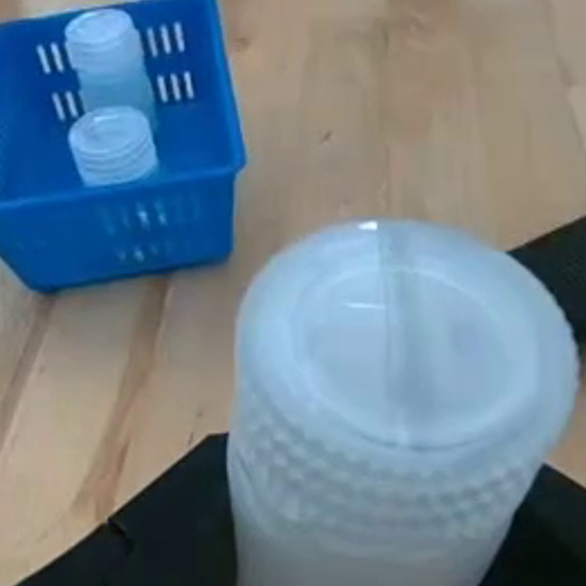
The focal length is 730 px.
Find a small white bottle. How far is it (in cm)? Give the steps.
Position in the image: (102, 37)
Edges: (80, 78), (141, 62)
Apparent size = sqrt((141 - 80)^2 + (78 - 62)^2) = 63 px
True size: about 3.0 cm
Depth = focal length * true size / apparent size = 730 * 3.0 / 63 = 34.8 cm
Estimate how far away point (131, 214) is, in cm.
27.9
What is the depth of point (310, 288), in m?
0.071
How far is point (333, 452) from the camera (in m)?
0.064
